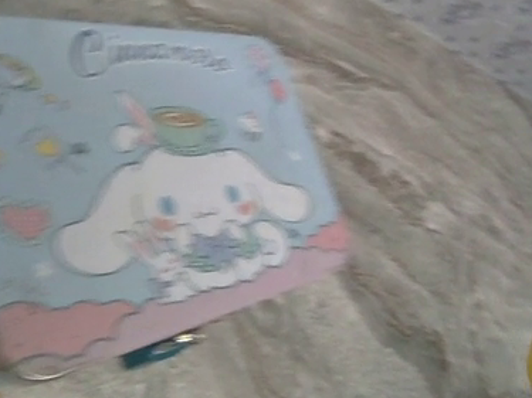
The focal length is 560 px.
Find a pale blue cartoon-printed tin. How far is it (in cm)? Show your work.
Location: (121, 189)
Edges: (65, 22), (164, 338)
Apparent span = √((164 - 65)² + (338 - 22)²) = 331 px
Real span ≈ 12.8 cm
Distance from the camera = focal length × real span / apparent span = 560 × 12.8 / 331 = 21.7 cm
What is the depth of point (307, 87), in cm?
44.5
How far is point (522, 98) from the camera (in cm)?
75.9
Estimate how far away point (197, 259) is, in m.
0.217
